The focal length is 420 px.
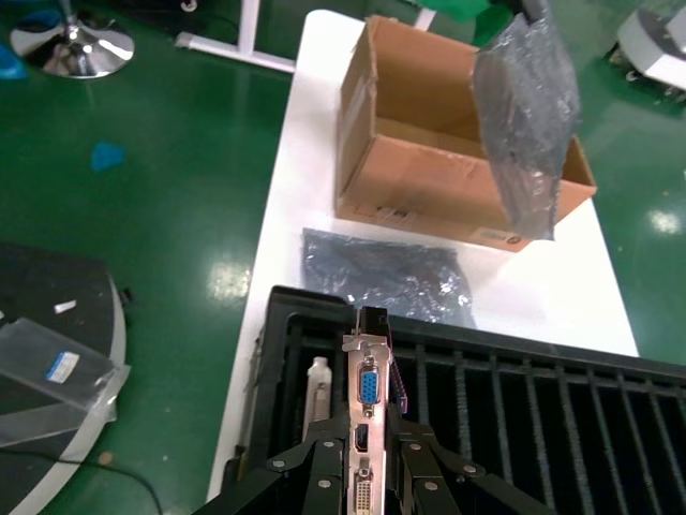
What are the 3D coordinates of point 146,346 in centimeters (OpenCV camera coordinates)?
(-53.1, 22.9, 111.4)

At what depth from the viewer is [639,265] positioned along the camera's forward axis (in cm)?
184.7

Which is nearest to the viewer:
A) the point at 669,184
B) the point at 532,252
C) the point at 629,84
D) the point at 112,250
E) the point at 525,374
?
the point at 525,374

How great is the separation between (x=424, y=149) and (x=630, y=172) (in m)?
2.26

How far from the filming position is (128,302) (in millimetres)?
1114

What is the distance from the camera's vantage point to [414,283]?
0.57 m

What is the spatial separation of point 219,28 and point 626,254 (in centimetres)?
204.3

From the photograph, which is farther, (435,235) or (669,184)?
(669,184)

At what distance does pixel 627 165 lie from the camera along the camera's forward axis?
2.22m

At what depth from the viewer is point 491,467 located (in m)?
0.38

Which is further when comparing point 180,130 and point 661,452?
point 180,130

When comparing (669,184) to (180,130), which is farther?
(669,184)

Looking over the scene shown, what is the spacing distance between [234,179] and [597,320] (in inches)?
46.44

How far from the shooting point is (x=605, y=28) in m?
3.01

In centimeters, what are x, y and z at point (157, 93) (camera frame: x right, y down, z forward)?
(-69.3, -61.2, 153.5)

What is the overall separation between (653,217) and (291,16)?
79.80 inches

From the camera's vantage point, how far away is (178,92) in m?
1.56

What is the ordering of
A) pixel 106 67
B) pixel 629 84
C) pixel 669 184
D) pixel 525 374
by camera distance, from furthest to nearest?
pixel 629 84, pixel 669 184, pixel 106 67, pixel 525 374

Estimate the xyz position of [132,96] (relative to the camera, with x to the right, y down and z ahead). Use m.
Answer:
(-0.768, -0.592, 1.501)

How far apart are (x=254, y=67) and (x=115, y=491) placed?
1555 mm

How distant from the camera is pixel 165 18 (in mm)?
1729

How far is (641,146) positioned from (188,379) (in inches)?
103.48

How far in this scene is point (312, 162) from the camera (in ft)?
2.10
